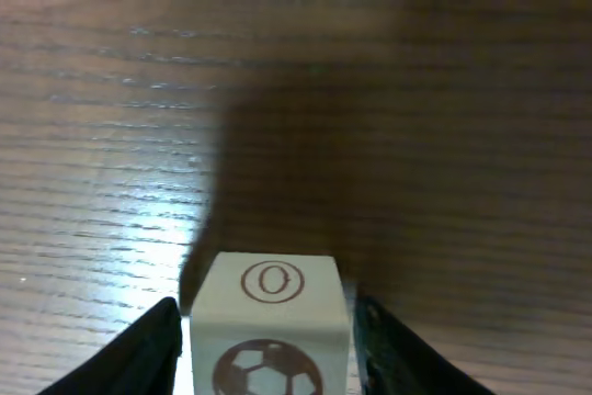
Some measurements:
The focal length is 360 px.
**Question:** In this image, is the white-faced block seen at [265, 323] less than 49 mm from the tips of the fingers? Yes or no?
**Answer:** yes

